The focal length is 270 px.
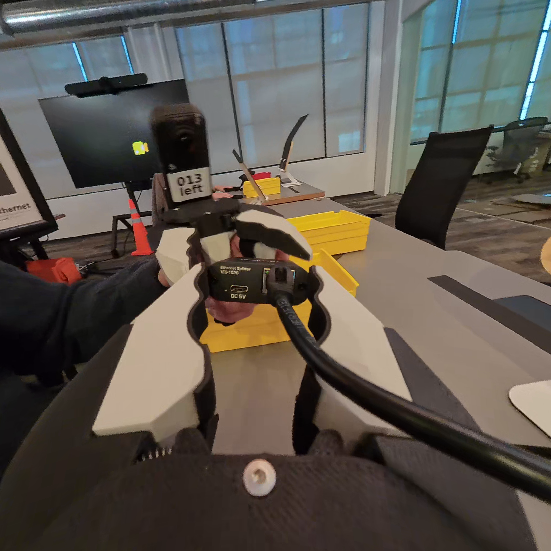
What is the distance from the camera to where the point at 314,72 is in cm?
463.8

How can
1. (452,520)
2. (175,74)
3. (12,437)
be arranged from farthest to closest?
(175,74)
(12,437)
(452,520)

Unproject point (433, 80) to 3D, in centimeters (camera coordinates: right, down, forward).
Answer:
(253.2, -314.8, 485.5)

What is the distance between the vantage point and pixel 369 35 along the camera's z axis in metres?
4.553

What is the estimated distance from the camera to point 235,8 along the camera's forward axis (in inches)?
147.35

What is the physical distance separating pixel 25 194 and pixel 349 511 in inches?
34.51

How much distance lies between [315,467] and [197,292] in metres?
0.075

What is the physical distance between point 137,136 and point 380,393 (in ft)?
13.249

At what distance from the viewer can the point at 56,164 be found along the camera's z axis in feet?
13.614

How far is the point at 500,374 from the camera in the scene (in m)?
0.396

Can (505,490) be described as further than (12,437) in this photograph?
No

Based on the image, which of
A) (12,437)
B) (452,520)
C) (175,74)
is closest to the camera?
(452,520)

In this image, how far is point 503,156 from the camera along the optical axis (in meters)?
4.870

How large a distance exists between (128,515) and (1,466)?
338 mm

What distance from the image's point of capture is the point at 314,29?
4426 millimetres

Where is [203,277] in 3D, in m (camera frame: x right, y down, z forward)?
(-0.034, 0.002, 0.123)

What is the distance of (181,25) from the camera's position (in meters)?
4.005

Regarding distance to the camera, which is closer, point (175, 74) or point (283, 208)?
point (283, 208)

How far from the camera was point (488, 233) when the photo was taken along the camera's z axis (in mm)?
2902

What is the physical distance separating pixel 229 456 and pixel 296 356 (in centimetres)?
43.2

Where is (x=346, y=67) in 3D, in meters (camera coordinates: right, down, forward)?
(1.092, -3.313, 4.707)

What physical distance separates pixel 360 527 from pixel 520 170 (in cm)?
653.5
